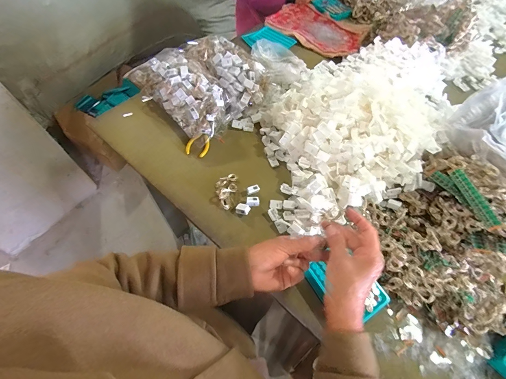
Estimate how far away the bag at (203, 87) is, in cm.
67.5
